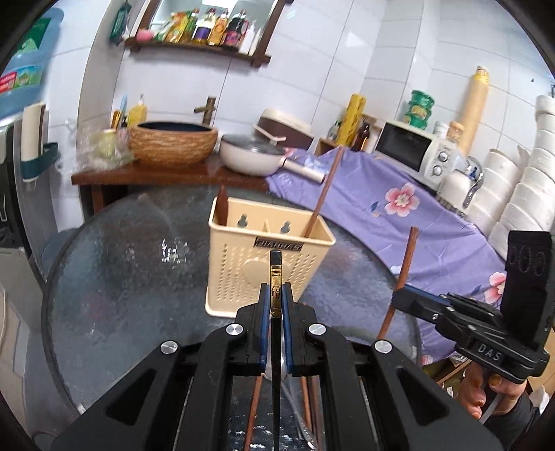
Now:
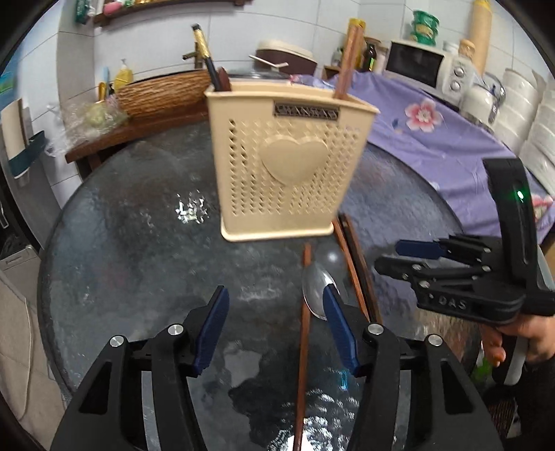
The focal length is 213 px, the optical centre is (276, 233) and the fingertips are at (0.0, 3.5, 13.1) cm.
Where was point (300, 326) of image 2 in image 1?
[255, 383]
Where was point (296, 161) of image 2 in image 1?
[266, 274]
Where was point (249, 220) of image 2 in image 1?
[228, 304]
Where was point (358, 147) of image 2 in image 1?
[315, 266]
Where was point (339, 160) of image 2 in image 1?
[299, 274]
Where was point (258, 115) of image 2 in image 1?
[244, 244]
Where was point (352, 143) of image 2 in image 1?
[311, 264]
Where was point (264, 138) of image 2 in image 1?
[245, 258]
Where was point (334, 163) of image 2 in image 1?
[295, 276]
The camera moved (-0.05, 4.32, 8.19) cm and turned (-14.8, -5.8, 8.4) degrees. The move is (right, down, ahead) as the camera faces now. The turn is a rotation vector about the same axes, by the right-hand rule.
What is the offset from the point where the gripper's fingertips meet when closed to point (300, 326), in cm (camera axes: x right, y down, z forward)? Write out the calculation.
Same point in image 1: (255, 383)
Lens distortion: too large to triangulate
Estimated depth ~ 17.6 cm
Right of the camera ~ 2.1 cm
Down from the camera ~ 8.3 cm
Offset = (right, down, depth) - fingertips = (2.1, 8.3, 17.6) - (0.0, 3.5, 13.1) = (2.1, 4.8, 4.5) cm
If I closed now, would that point be between the fingertips? no
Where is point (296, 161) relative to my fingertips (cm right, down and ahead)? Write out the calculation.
Same point in image 1: (266, 274)
Lens distortion: small
With the camera's turn undone = (266, 274) rotated by (14.8, 5.8, -8.4) degrees = (290, 218)
Disparity in y = 218 - 161 = 57 px
Pixels from centre = 218 - 233 = -15 px
Depth = (focal length * move down - pixels from centre * move ahead) / disparity = (213 * 4.32 - (-15) * 8.19) / 57 = (920.16 - (-122.85)) / 57 = 1043.01 / 57 = 18.3 cm
Right of the camera ~ 1.7 cm
Down from the camera ~ -6.4 cm
Offset = (right, down, depth) - fingertips = (1.7, -6.4, 18.3) - (0.0, 3.5, 13.1) = (1.7, -9.9, 5.2) cm
If I closed now, would that point be between the fingertips? no
